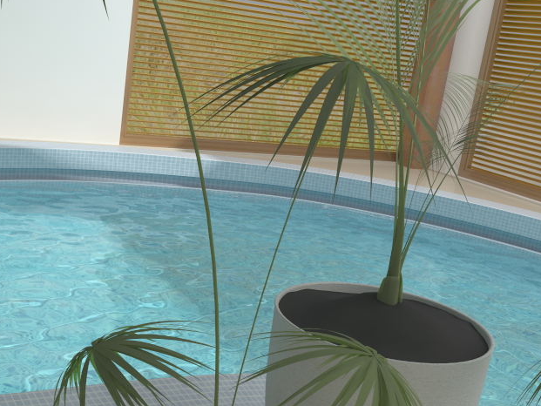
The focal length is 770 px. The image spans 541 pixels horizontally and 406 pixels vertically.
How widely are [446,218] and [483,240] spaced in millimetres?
495

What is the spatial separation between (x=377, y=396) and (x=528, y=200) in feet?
26.9

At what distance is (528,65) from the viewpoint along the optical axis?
389 inches

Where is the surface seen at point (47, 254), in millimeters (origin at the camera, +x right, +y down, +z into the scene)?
(-1581, 367, 5386)

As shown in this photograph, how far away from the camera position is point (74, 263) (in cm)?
529

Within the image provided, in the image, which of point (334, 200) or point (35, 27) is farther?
point (334, 200)

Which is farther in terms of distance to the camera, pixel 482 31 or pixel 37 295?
pixel 482 31

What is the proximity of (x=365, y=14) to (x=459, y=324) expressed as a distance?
1.01m

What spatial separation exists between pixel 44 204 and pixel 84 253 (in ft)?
4.80

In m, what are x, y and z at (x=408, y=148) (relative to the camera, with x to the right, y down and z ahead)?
(1.85, -0.73, 10.62)

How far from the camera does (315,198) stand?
28.7 ft

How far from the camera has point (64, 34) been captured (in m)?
8.25

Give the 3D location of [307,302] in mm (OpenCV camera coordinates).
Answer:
(117, 314, 2426)

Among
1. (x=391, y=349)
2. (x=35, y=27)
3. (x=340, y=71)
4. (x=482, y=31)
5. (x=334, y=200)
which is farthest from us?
(x=482, y=31)

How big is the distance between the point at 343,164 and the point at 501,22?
8.68 ft

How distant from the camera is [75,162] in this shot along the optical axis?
309 inches

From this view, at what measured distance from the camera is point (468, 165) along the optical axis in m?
10.4

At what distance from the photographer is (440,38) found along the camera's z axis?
1.90 m

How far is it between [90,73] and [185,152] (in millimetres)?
1463

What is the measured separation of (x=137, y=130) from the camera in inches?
663

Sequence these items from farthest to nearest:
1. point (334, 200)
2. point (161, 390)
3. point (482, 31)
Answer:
point (482, 31), point (334, 200), point (161, 390)

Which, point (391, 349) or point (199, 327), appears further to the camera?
point (199, 327)

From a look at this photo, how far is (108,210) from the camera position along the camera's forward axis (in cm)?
692
